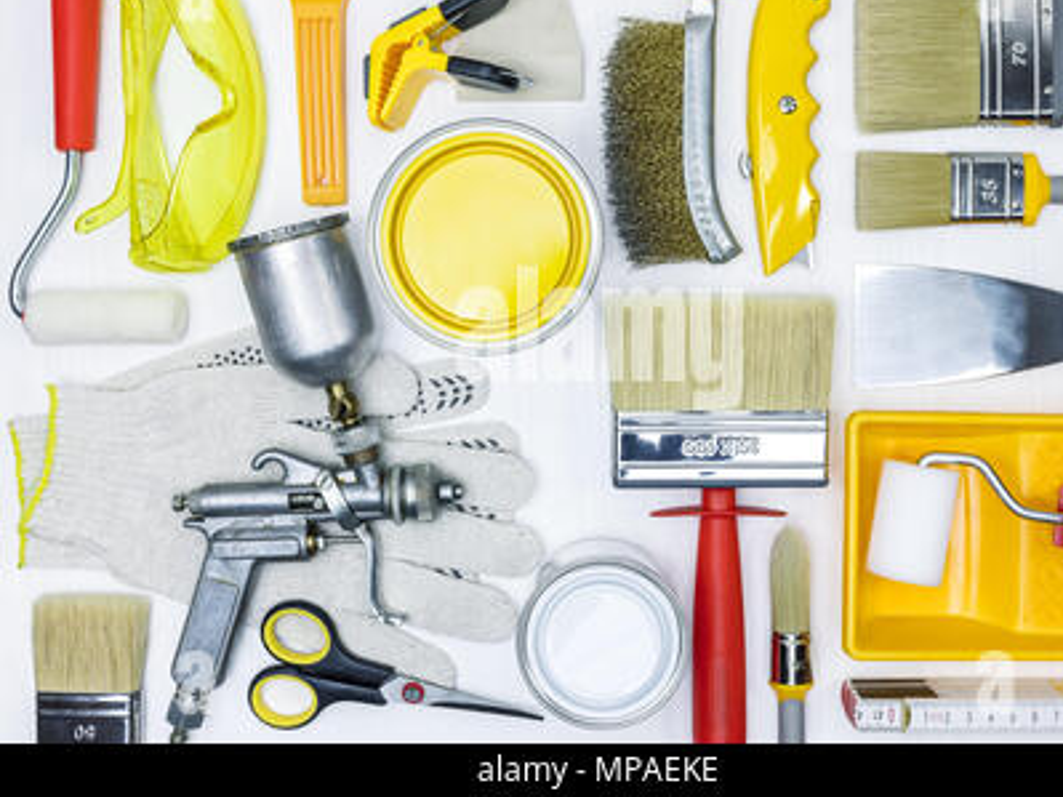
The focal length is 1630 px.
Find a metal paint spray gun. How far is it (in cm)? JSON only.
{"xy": [307, 494], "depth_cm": 73.5}
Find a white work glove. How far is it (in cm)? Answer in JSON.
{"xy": [219, 438], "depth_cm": 76.3}
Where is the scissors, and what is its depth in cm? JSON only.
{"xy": [345, 675], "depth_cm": 74.4}
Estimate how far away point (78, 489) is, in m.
0.764
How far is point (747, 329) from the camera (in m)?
0.727
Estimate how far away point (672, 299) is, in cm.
73.6
